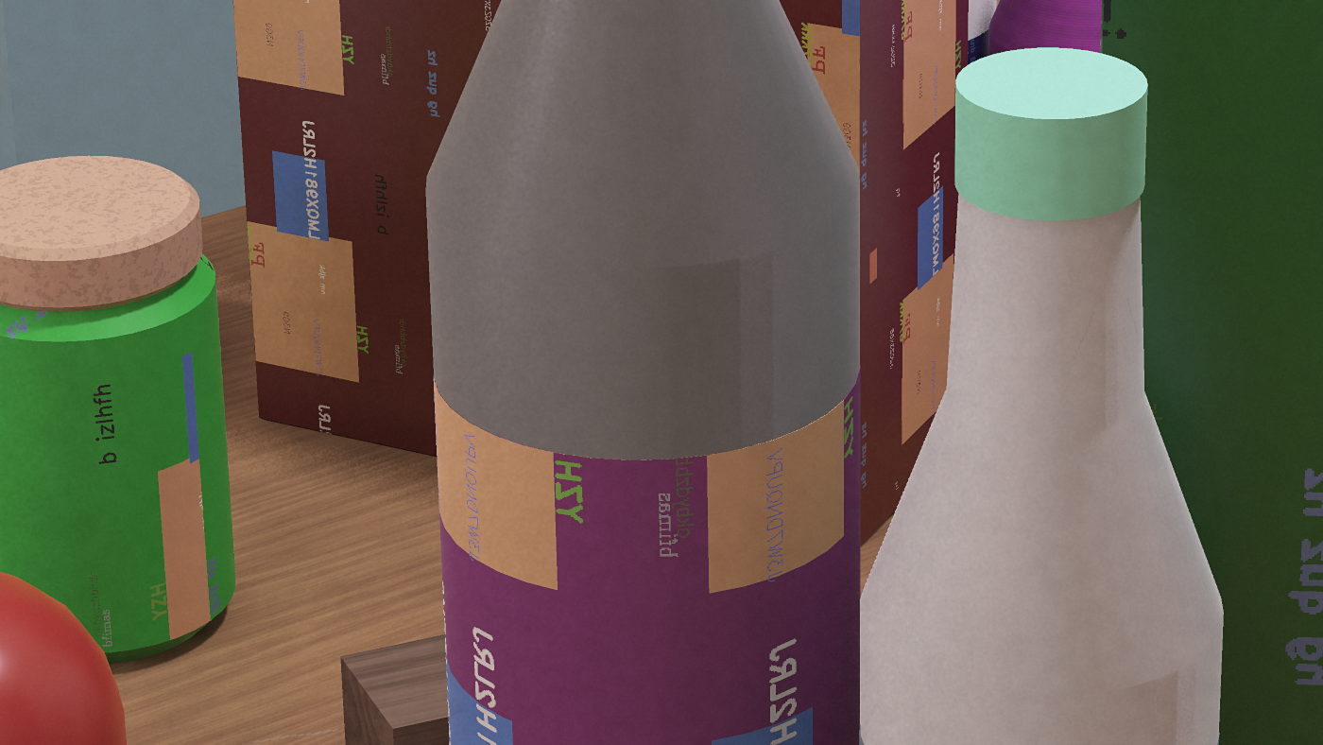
the spot at pixel (1263,704) distance from viewpoint: 812 mm
the spot at pixel (200,531) distance from viewpoint: 1020 mm
the jar at (112,401) distance from viewpoint: 993 mm
the spot at pixel (1140,578) distance from viewpoint: 730 mm
the spot at pixel (1008,292) distance from viewpoint: 716 mm
